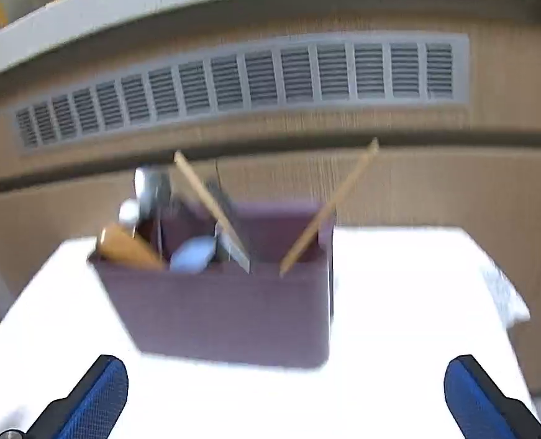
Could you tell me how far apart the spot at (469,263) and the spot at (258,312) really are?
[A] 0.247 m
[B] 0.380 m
A
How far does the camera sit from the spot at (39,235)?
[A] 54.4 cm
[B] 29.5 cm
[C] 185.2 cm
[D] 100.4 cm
A
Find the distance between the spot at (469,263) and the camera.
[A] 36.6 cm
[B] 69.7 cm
A
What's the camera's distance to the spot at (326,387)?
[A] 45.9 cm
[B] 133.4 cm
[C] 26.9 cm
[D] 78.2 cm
C
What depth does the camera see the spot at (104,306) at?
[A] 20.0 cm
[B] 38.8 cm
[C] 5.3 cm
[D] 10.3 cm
B
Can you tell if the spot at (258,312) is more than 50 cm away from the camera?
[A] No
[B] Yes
A
